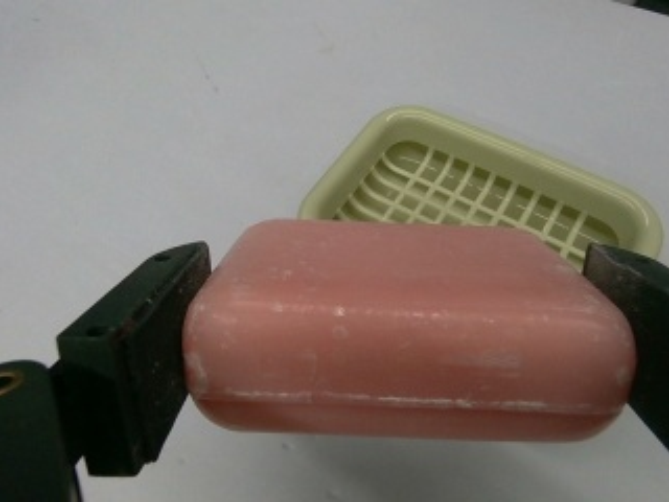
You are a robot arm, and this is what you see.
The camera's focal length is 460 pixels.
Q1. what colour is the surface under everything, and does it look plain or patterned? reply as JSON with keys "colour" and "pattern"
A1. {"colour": "white", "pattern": "plain"}

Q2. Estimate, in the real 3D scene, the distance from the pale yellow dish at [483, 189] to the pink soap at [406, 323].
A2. around 139 millimetres

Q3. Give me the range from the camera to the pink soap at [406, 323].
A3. around 69 millimetres

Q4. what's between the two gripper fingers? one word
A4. Soap

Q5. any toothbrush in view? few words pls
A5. No, no toothbrush visible.

